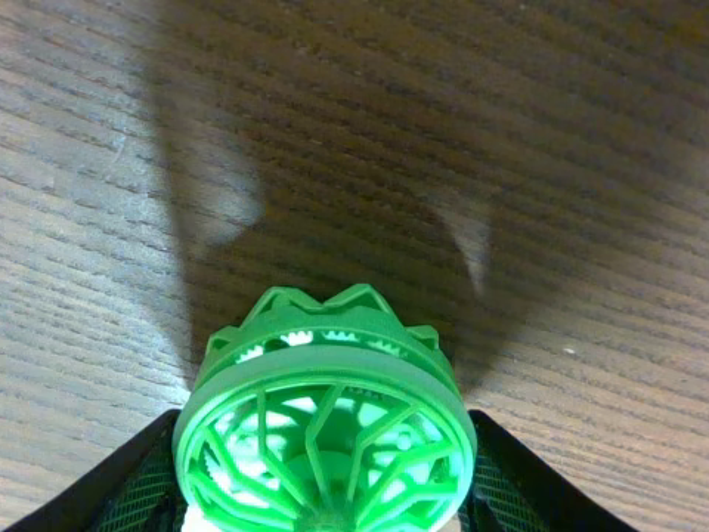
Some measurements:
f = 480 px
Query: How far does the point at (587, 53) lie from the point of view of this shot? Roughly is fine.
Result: Approximately 7 cm.
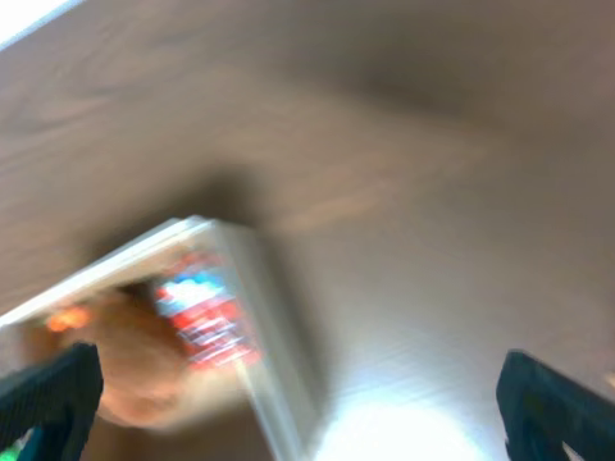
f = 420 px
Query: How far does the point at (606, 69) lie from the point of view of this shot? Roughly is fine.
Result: Approximately 32 cm.
